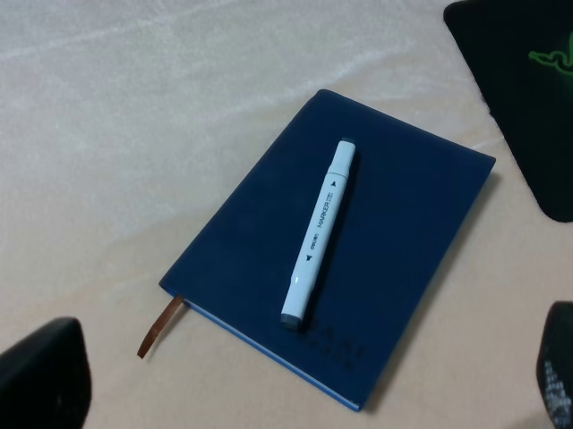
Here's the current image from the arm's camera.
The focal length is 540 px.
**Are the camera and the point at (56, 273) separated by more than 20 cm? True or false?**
true

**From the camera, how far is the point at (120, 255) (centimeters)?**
around 37.9 cm

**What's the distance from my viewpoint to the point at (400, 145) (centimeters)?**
around 41.4 cm

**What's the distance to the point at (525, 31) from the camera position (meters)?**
around 0.483 m

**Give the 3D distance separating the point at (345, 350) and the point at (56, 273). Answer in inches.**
around 7.9 in

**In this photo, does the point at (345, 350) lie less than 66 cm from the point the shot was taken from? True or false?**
true

